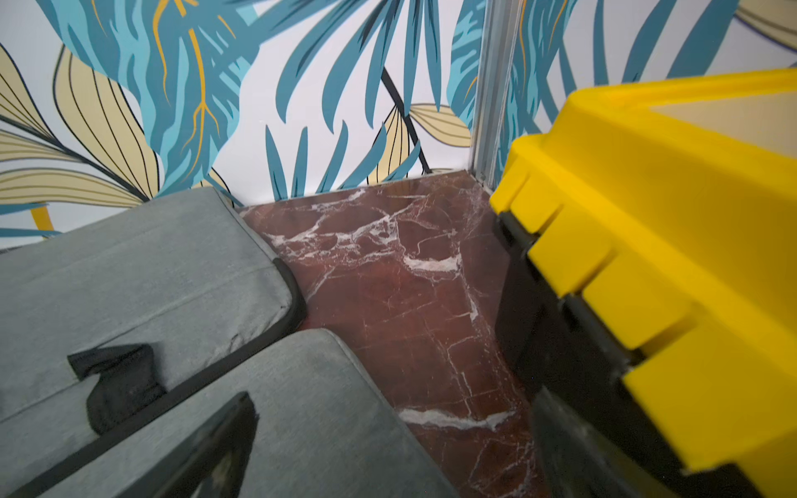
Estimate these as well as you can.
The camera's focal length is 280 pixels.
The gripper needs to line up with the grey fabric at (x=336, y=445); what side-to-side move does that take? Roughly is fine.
3 centimetres left.
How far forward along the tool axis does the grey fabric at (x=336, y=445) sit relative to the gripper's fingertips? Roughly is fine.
3 centimetres.
